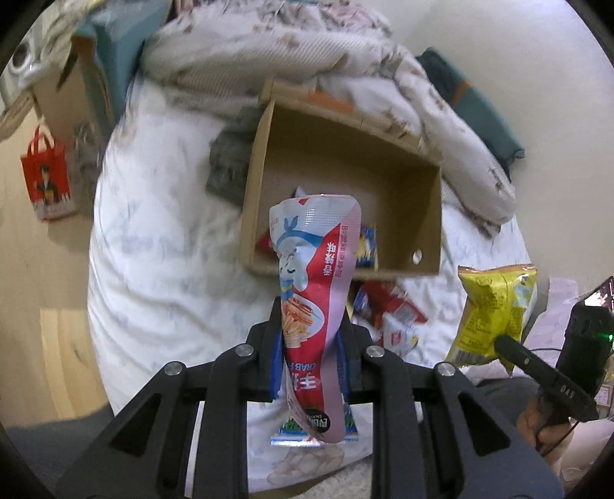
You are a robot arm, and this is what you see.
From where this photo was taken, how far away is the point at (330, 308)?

0.088 metres

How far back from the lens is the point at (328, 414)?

0.084 metres

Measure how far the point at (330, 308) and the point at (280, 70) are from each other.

0.446 metres

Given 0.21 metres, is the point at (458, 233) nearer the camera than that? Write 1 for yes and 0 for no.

0

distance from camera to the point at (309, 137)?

0.296 metres

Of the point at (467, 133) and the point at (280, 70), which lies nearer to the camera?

the point at (280, 70)

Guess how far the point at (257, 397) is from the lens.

0.063 metres

